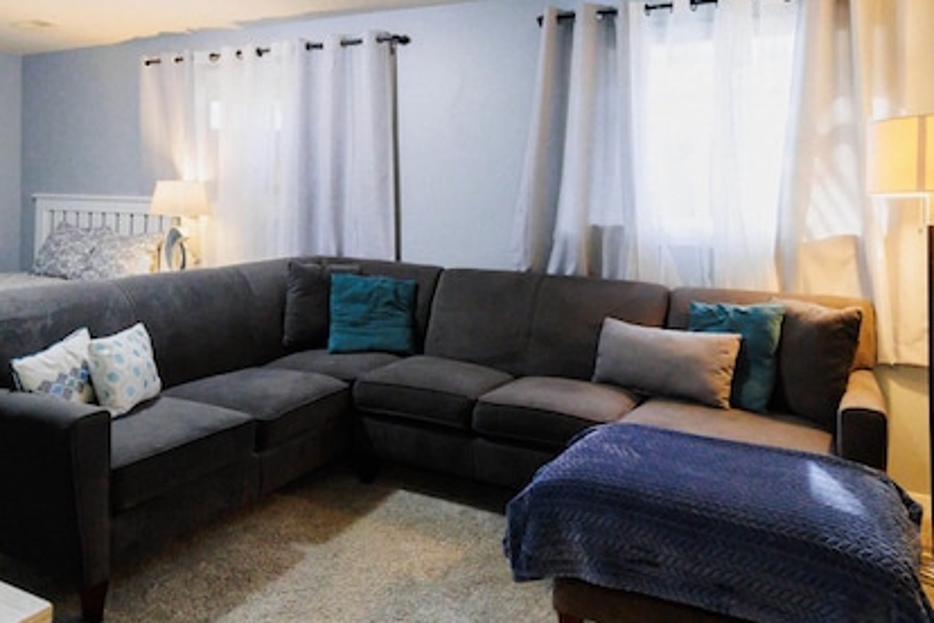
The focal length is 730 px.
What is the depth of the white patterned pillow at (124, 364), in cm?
265.6
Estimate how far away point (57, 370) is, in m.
2.51
